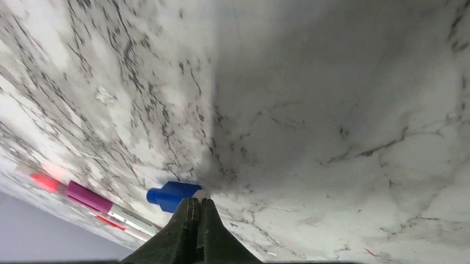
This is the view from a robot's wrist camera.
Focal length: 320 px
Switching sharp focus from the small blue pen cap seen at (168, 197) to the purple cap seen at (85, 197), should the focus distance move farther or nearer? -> farther
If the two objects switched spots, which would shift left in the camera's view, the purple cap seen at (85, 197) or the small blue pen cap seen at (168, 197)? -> the small blue pen cap
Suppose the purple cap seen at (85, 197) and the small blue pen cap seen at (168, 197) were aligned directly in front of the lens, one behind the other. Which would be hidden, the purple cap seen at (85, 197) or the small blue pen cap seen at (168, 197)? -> the purple cap
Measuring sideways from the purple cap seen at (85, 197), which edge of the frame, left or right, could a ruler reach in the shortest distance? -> left
